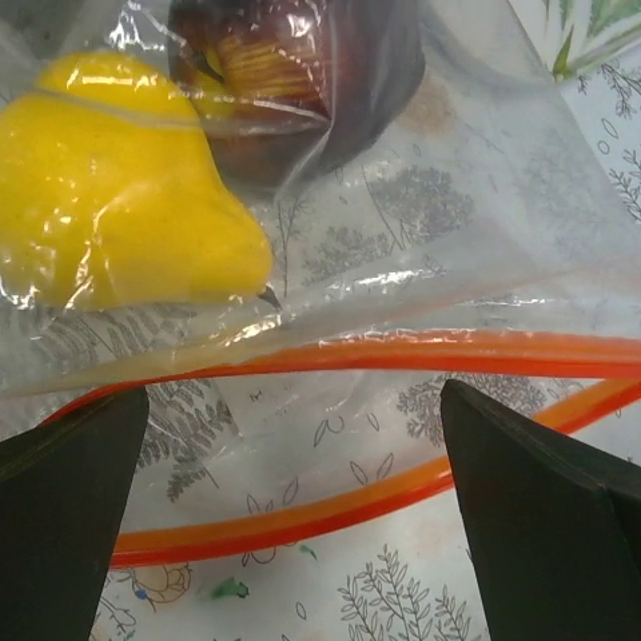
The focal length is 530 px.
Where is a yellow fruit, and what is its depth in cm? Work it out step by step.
Position in the image: (99, 206)
Edges: (38, 91), (156, 301)
Apparent span = √((156 - 38)² + (301 - 91)²) = 241 px
Physical span ≈ 7.5 cm
Distance from the camera = focal length × physical span / apparent span = 530 × 7.5 / 241 = 16.5 cm
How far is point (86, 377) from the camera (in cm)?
18.1
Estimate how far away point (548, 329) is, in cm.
21.8
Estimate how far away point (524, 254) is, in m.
0.22
